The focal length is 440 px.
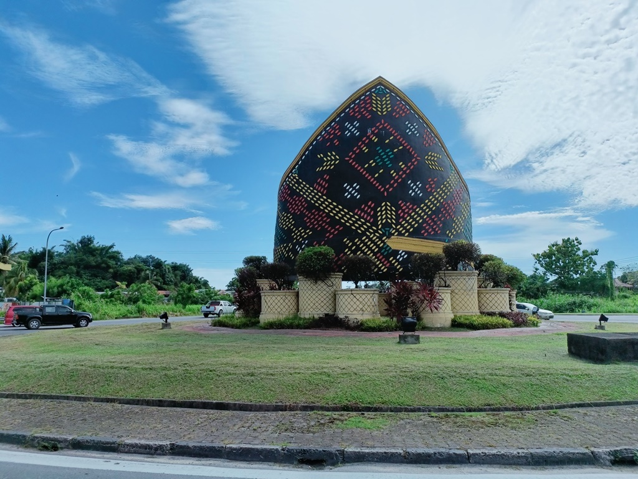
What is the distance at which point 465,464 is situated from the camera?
443 centimetres

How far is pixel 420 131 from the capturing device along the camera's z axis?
21797 mm

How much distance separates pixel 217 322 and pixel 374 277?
7.17 meters

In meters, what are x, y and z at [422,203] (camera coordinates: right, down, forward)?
(4.77, -1.65, 20.47)

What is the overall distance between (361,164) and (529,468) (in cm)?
1704

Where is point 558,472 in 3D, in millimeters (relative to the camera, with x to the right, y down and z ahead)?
(2318, 2252, 4305)

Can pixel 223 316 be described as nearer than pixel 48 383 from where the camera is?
No

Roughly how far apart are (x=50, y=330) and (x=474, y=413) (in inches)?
778

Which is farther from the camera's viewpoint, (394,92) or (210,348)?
(394,92)

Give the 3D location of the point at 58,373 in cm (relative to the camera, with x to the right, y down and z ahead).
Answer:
(-464, 240, 794)

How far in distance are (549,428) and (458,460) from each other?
1414 millimetres

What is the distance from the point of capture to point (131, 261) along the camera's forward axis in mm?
72250

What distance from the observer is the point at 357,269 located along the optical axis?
1820 centimetres

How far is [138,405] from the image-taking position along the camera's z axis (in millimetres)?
6508

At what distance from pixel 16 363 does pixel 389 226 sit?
47.5ft

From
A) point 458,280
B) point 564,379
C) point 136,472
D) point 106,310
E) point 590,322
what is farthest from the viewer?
point 106,310

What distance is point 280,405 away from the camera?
6.03 meters

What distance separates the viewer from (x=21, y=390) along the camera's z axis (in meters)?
7.38

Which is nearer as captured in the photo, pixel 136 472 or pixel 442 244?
pixel 136 472

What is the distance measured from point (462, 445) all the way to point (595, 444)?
1405 millimetres

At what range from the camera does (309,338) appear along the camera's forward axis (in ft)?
43.2

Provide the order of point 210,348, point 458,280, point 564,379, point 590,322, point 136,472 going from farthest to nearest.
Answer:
1. point 590,322
2. point 458,280
3. point 210,348
4. point 564,379
5. point 136,472

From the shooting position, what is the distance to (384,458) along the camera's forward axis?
14.8 feet
